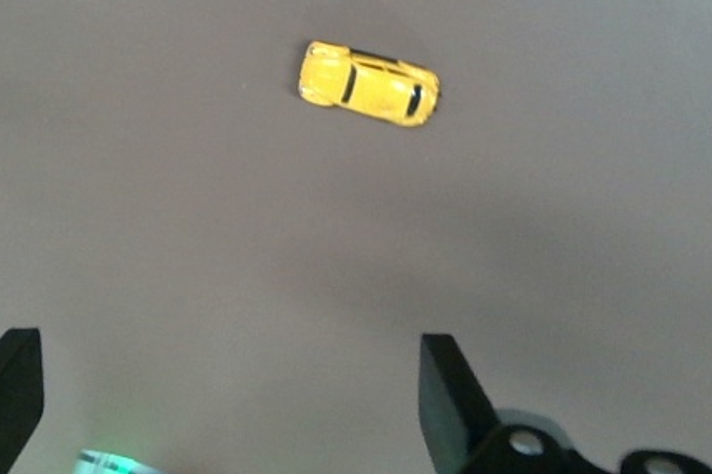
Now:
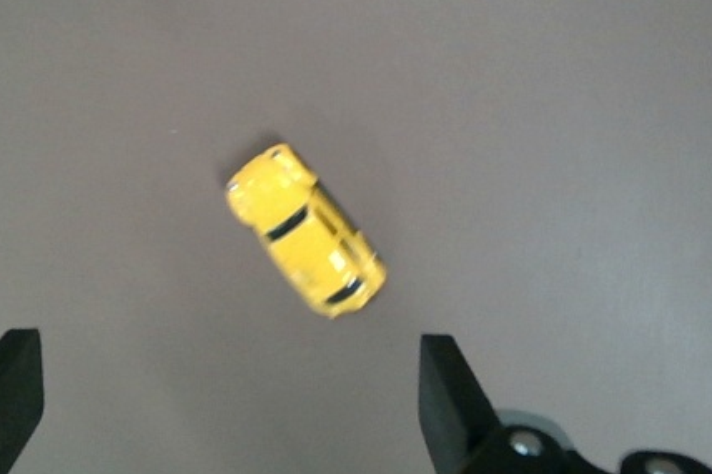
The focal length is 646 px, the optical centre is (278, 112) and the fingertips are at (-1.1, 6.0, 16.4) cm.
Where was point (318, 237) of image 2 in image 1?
[373, 78]
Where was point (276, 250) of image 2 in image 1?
[354, 104]
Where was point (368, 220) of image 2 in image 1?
[400, 50]
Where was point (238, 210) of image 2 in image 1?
[316, 101]
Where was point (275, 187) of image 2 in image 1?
[327, 69]
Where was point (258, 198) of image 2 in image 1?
[322, 84]
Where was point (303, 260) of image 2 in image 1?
[374, 98]
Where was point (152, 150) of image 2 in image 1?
[239, 105]
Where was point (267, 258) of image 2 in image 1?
[353, 114]
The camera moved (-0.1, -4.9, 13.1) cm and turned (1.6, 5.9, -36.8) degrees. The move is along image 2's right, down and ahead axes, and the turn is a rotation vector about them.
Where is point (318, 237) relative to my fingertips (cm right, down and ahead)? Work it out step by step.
In image 1: (373, 78)
Lens distortion: small
Without the rotation = (373, 78) rotated by (-1.6, -5.9, 36.8) degrees = (306, 138)
Parallax in y = 138 - 237 = -99 px
Pixels from centre = 138 - 112 = 26 px
Depth = (focal length * move down - pixels from centre * move ahead) / parallax = (646 * (-4.9) - 26 * 13.1) / (-99) = (-3165.4 - 340.6) / (-99) = -3506 / (-99) = 35.4 cm
Right of the camera = (x - centre x) * depth / focal length = (318 - 278) * 35.4 / 646 = 2.2 cm
Down from the camera = (y - centre y) * depth / focal length = (237 - 112) * 35.4 / 646 = 6.8 cm
Offset = (right, down, depth) - fingertips = (2.2, 6.8, 35.4) - (-1.1, 6.0, 16.4) = (3.3, 0.8, 19.0) cm
Between the fingers? no
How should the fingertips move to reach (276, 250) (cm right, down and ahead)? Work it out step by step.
In image 1: (354, 104)
Lens distortion: small
Without the rotation = (354, 104) rotated by (-1.6, -5.9, 36.8) degrees = (276, 147)
Parallax in y = 147 - 250 = -103 px
Pixels from centre = 147 - 112 = 35 px
Depth = (focal length * move down - pixels from centre * move ahead) / parallax = (646 * (-4.9) - 35 * 13.1) / (-103) = (-3165.4 - 458.5) / (-103) = -3623.9 / (-103) = 35.2 cm
Right of the camera = (x - centre x) * depth / focal length = (276 - 278) * 35.2 / 646 = -0.1 cm
Down from the camera = (y - centre y) * depth / focal length = (250 - 112) * 35.2 / 646 = 7.5 cm
Offset = (right, down, depth) - fingertips = (-0.1, 7.5, 35.2) - (-1.1, 6.0, 16.4) = (1.0, 1.5, 18.8) cm
Between the fingers? no
